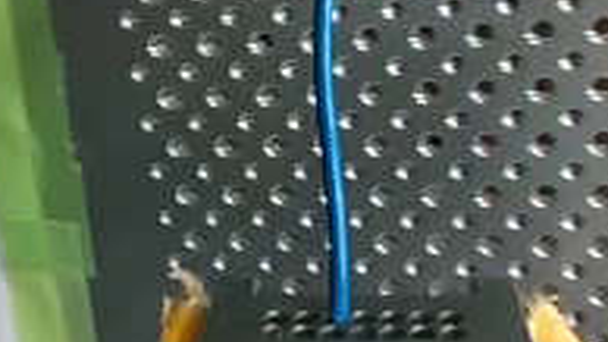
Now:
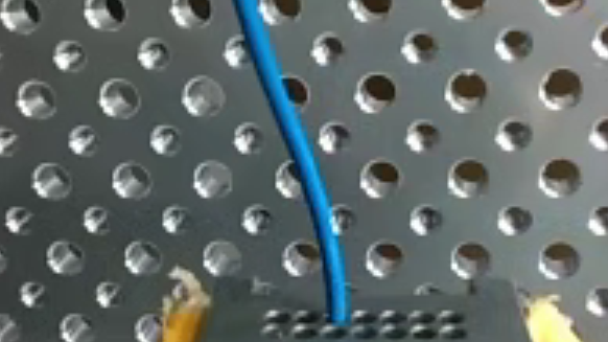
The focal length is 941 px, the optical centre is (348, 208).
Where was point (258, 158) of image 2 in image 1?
[464, 131]
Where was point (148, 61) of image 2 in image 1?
[394, 70]
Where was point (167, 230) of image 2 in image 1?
[401, 177]
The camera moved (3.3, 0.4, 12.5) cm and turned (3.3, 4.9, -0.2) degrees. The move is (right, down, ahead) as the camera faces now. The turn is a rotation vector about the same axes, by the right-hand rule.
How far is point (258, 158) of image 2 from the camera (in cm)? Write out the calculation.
In image 1: (464, 131)
Lens distortion: small
With the camera's turn undone = (464, 131) rotated by (-3.3, -4.9, 0.2) degrees = (383, 186)
Shift in x = 383 − 258 = 125 px
Pixels from centre = 383 − 348 = 35 px
Depth = (focal length × move right − pixels from centre × move ahead) ÷ shift = (941 × 3.3 − 35 × 12.5) ÷ 125 = (3105.3 − 437.5) ÷ 125 = 2667.8 ÷ 125 = 21.3 cm
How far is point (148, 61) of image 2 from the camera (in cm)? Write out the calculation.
In image 1: (394, 70)
Lens distortion: small
With the camera's turn undone = (394, 70) rotated by (-3.3, -4.9, 0.2) degrees = (314, 125)
Shift in x = 314 − 148 = 166 px
Pixels from centre = 314 − 348 = -34 px
Depth = (focal length × move right − pixels from centre × move ahead) ÷ shift = (941 × 3.3 − (-34) × 12.5) ÷ 166 = (3105.3 − (-425)) ÷ 166 = 3530.3 ÷ 166 = 21.3 cm
